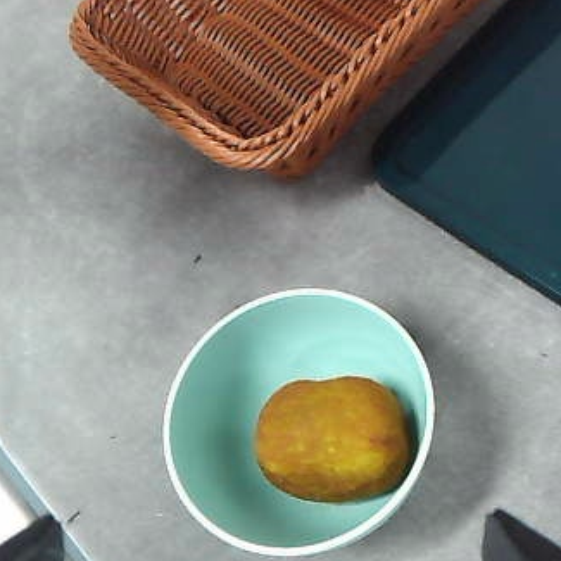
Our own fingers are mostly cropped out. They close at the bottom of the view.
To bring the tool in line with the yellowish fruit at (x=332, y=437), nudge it right.
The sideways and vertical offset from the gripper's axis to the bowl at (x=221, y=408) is 2.5 centimetres to the left and 8.9 centimetres down.
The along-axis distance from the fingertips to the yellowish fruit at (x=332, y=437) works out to 19.5 centimetres.
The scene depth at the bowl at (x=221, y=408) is 37.5 centimetres.
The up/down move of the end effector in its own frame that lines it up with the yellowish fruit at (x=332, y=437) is 8.4 centimetres down.
